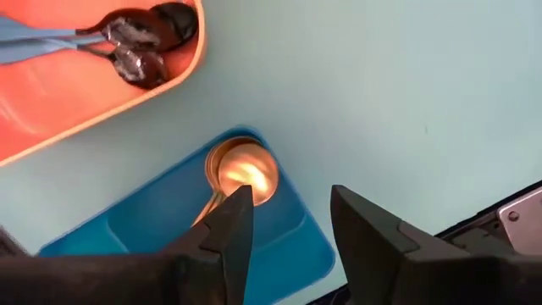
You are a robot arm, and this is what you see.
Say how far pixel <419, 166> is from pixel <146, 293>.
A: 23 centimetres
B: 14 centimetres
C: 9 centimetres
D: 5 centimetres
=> A
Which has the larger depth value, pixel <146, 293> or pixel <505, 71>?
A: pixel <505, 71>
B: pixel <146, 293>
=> A
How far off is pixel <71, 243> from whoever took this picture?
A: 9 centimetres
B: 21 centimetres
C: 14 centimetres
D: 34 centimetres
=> B
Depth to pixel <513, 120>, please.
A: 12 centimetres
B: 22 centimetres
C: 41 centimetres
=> B
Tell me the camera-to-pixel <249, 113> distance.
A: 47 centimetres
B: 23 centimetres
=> B
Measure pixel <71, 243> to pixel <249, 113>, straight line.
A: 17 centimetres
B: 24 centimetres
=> A
